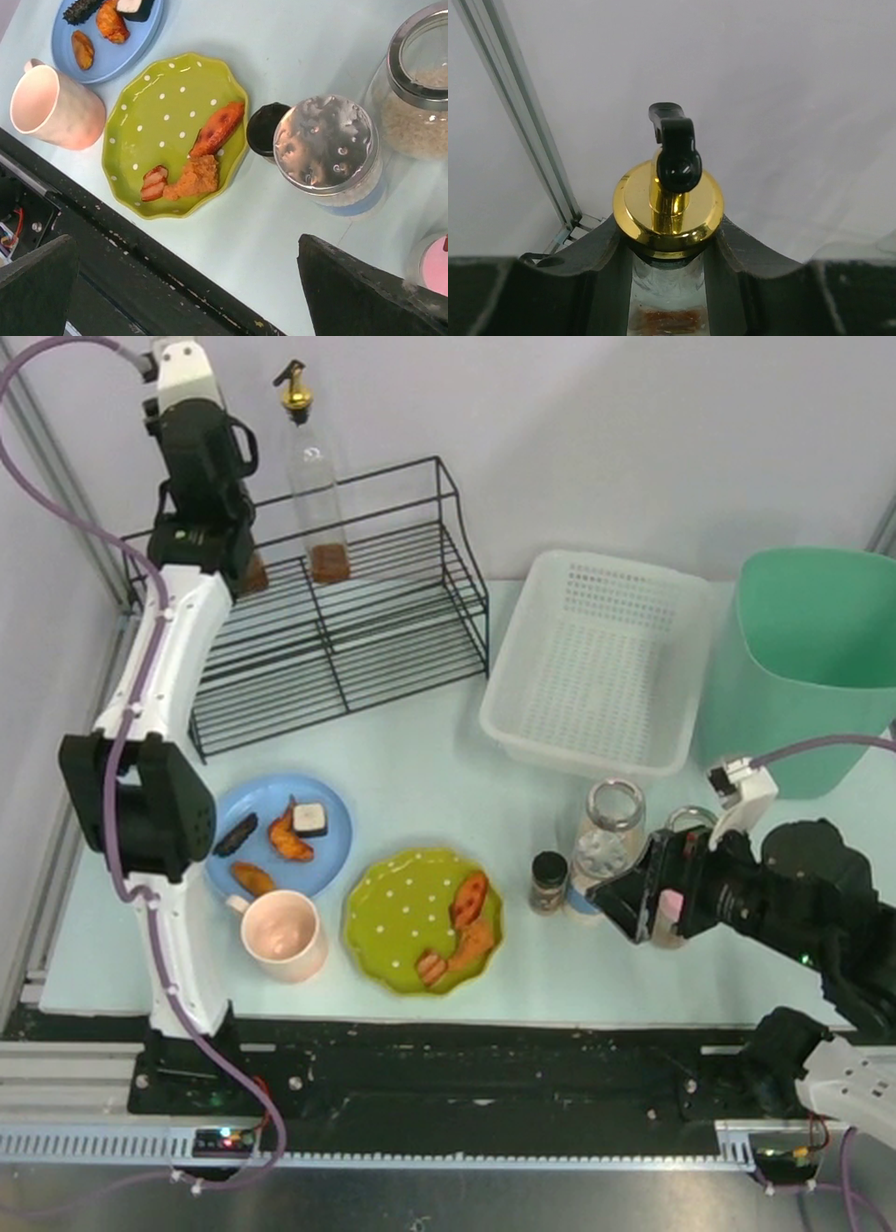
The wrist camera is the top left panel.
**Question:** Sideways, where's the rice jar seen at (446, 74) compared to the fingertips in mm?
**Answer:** right: 159 mm

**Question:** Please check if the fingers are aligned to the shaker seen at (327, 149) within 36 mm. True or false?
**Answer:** false

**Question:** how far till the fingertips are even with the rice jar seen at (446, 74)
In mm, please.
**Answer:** 124 mm

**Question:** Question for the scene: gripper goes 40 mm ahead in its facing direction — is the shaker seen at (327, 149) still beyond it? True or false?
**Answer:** true

